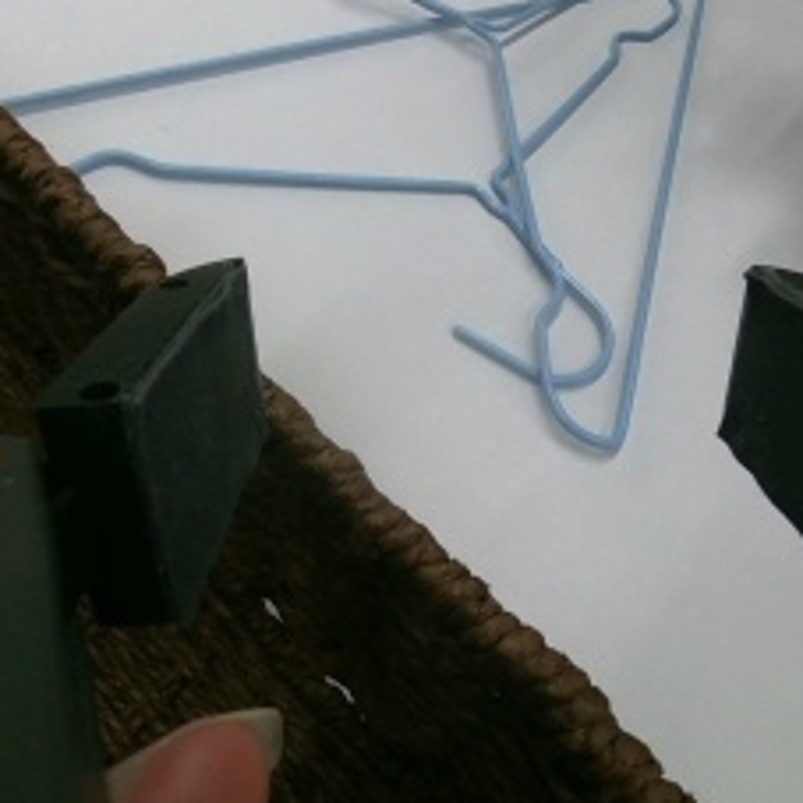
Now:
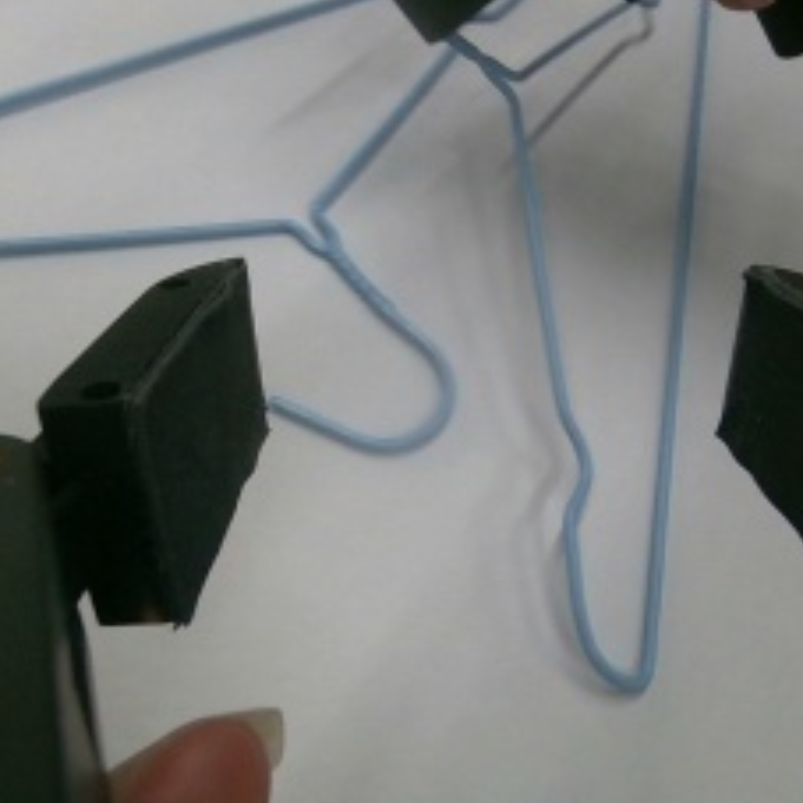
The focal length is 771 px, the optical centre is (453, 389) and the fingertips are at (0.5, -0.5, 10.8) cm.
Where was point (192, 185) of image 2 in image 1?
[391, 145]
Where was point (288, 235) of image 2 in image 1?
[471, 196]
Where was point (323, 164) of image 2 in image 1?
[503, 141]
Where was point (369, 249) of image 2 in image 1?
[542, 215]
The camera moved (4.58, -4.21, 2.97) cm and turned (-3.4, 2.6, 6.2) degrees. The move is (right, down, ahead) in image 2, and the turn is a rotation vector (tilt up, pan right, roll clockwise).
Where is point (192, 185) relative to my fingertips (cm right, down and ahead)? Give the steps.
In image 1: (391, 145)
Lens distortion: small
Corrected for the turn = (391, 145) rotated by (3.4, -2.6, -6.2) degrees = (325, 103)
Disparity in x = 325 - 192 = 133 px
Pixels from centre = 325 - 453 = -128 px
Depth = (focal length * move right - pixels from centre * move ahead) / disparity = (771 * 4.58 - (-128) * 2.97) / 133 = (3531.18 - (-380.16)) / 133 = 3911.34 / 133 = 29.4 cm
Right of the camera = (x - centre x) * depth / focal length = (192 - 453) * 29.4 / 771 = -10.0 cm
Down from the camera = (y - centre y) * depth / focal length = (185 - 389) * 29.4 / 771 = -7.8 cm
From the fingertips = (right, down, depth) - fingertips = (-10.0, -7.8, 29.4) - (0.5, -0.5, 10.8) = (-10.5, -7.3, 18.6) cm
Between the fingers? no
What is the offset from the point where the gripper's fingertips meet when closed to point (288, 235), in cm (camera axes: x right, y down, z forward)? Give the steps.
In image 1: (471, 196)
Lens distortion: small
Corrected for the turn = (471, 196) rotated by (3.4, -2.6, -6.2) degrees = (412, 148)
Disparity in x = 412 - 288 = 124 px
Pixels from centre = 412 - 453 = -41 px
Depth = (focal length * move right - pixels from centre * move ahead) / disparity = (771 * 4.58 - (-41) * 2.97) / 124 = (3531.18 - (-121.77)) / 124 = 3652.95 / 124 = 29.5 cm
Right of the camera = (x - centre x) * depth / focal length = (288 - 453) * 29.5 / 771 = -6.3 cm
Down from the camera = (y - centre y) * depth / focal length = (235 - 389) * 29.5 / 771 = -5.9 cm
From the fingertips = (right, down, depth) - fingertips = (-6.3, -5.9, 29.5) - (0.5, -0.5, 10.8) = (-6.8, -5.4, 18.7) cm
Between the fingers? no
